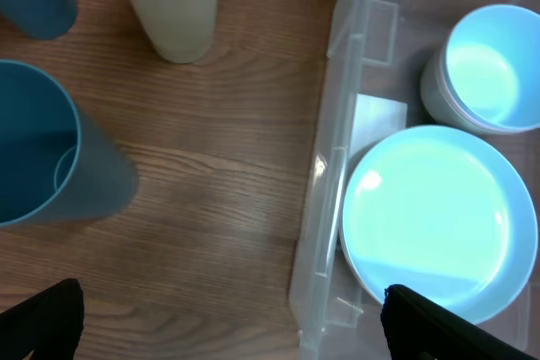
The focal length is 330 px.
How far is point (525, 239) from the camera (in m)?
0.303
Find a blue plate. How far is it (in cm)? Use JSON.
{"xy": [440, 219], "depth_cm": 32.1}
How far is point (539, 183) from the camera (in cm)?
34.8
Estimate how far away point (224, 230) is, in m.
0.329
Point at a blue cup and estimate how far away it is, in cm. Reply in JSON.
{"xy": [20, 164], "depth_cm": 25.4}
